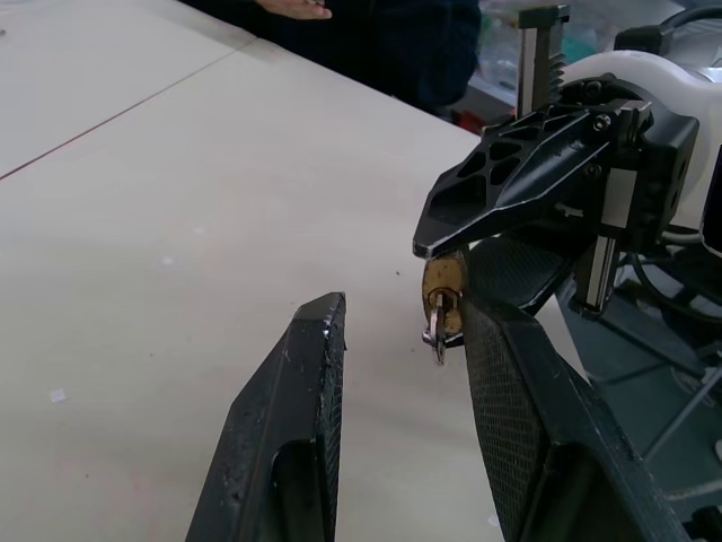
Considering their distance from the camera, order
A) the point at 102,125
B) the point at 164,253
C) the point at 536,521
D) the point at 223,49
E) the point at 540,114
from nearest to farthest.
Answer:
the point at 536,521 → the point at 540,114 → the point at 164,253 → the point at 102,125 → the point at 223,49

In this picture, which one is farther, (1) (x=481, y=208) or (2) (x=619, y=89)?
(2) (x=619, y=89)

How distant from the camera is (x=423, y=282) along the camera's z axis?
0.334 ft

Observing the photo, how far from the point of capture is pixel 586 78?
14.6 cm

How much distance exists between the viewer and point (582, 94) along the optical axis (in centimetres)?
14.3

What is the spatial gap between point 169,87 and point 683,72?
0.368m

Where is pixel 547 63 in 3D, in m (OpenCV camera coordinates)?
(0.058, -0.065, 0.136)

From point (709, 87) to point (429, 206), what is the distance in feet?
0.342

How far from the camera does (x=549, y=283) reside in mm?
136

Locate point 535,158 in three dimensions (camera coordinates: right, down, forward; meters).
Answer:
(0.042, -0.027, 0.106)

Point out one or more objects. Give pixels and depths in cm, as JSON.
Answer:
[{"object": "key", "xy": [436, 328], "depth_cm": 10.1}]

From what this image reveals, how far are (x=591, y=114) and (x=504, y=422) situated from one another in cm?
9.3

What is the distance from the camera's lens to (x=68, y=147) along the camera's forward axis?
261 mm

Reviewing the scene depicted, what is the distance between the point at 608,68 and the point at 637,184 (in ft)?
0.157

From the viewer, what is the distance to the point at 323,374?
0.218ft

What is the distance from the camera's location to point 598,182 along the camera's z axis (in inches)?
5.14

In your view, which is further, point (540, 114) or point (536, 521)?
point (540, 114)

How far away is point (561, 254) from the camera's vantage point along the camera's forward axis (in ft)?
0.473
